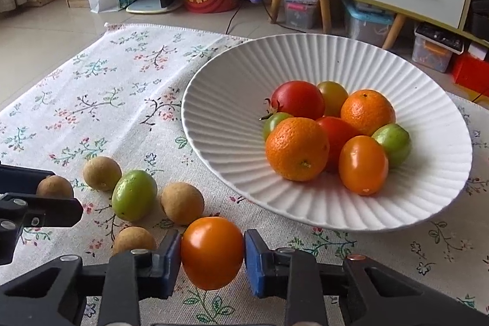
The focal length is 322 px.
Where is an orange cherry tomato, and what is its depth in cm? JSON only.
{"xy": [212, 258], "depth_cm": 12.7}
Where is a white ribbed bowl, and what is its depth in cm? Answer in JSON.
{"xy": [215, 119], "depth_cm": 21.3}
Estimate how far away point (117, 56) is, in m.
0.360
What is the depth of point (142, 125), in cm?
26.2
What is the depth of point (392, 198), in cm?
16.0
